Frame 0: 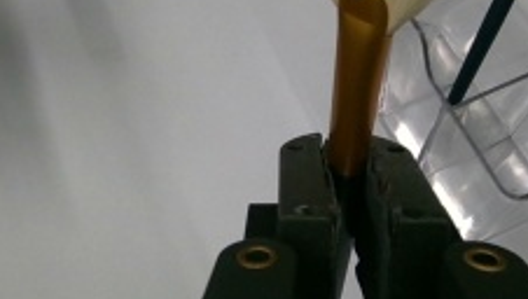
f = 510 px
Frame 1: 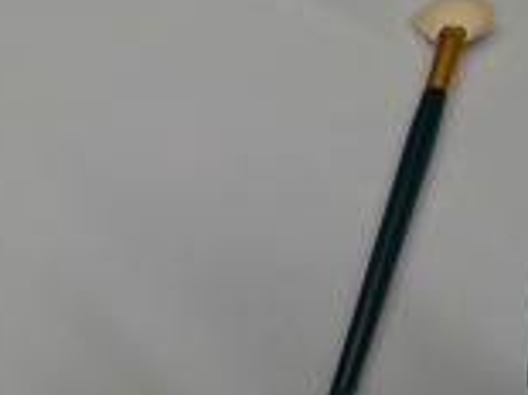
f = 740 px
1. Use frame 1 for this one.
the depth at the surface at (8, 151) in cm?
22.2 centimeters.
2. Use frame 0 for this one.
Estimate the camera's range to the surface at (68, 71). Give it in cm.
32.1 centimeters.
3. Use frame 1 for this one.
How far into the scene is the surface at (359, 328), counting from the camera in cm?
17.6 centimeters.
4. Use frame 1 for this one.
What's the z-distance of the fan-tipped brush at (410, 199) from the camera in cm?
20.5 centimeters.
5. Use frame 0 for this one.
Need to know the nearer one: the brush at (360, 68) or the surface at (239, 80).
The brush at (360, 68).
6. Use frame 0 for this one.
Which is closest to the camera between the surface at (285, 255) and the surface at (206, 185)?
The surface at (285, 255).
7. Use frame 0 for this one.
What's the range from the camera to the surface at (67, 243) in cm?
27.7 centimeters.
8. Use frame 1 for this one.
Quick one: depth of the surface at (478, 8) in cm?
25.7 centimeters.
